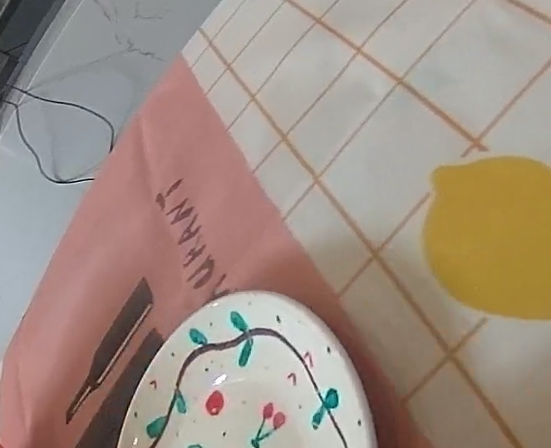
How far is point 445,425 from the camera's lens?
169mm

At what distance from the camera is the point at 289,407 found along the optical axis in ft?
0.624

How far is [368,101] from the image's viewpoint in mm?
255

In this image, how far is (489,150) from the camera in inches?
7.79

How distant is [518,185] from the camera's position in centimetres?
18.4

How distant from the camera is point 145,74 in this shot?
1573 millimetres

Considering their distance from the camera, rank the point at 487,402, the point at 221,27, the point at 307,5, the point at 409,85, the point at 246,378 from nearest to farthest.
1. the point at 487,402
2. the point at 246,378
3. the point at 409,85
4. the point at 307,5
5. the point at 221,27

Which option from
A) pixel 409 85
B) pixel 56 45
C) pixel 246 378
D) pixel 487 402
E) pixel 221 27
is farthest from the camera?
pixel 56 45

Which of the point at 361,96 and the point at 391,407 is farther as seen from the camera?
the point at 361,96

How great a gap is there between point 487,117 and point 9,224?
5.375 feet

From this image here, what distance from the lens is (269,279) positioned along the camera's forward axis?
0.256 meters

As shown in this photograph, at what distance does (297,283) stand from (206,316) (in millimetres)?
37

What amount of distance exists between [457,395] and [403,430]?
0.020m

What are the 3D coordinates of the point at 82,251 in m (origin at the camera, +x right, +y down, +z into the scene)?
(-0.138, 0.015, 0.431)

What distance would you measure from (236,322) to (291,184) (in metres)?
0.075

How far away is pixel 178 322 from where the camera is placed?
296 mm

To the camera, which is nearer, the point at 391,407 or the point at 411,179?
the point at 391,407

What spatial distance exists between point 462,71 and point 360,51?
2.53 inches

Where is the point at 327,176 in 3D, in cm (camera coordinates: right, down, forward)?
(2.1, -1.9, 25.4)

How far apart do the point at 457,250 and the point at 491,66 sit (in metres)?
0.072

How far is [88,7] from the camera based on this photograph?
1424 mm

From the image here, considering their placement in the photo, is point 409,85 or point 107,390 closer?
point 409,85

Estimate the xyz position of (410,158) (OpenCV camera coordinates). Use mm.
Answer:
(48, -25, 224)
